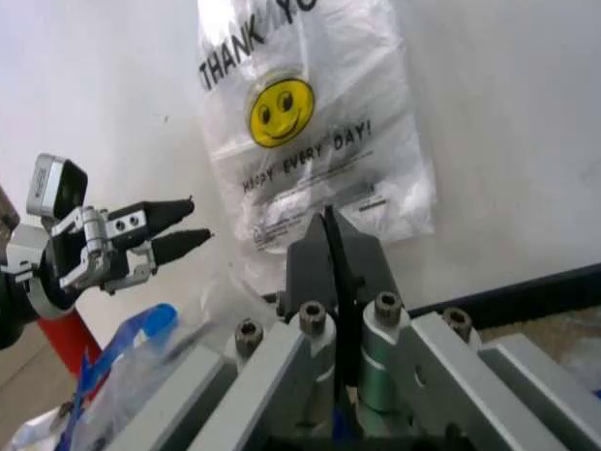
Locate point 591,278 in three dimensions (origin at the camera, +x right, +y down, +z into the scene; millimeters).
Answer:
(400, 54, 435)

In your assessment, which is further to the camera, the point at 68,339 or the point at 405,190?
the point at 68,339

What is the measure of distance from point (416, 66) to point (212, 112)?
0.30 metres

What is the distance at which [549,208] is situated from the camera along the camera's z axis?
42.6 cm

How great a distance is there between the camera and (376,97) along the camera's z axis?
1.248 ft

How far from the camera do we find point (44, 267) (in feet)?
0.82

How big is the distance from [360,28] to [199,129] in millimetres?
301

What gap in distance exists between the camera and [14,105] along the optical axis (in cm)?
64.9

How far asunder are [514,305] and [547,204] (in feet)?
0.41

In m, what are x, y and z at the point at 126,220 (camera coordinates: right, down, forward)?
(-0.133, -0.003, 0.237)

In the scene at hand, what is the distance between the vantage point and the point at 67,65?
1.887 feet

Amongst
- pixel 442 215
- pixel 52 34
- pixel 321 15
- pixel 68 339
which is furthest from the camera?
pixel 68 339

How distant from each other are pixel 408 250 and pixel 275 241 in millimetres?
212

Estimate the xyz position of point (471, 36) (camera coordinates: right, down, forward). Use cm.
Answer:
(20.9, -17.3, 38.5)

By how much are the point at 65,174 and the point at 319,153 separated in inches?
11.09

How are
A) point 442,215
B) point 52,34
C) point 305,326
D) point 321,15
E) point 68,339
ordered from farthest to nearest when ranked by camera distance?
point 68,339, point 52,34, point 442,215, point 321,15, point 305,326

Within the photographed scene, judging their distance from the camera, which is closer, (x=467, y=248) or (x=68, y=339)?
(x=467, y=248)

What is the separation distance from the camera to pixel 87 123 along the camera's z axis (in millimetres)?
608

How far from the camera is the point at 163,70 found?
52.2 centimetres

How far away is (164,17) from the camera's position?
1.607 feet

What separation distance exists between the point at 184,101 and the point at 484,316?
0.56 m

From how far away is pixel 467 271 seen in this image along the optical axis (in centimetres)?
49.0

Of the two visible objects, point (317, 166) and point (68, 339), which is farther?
point (68, 339)
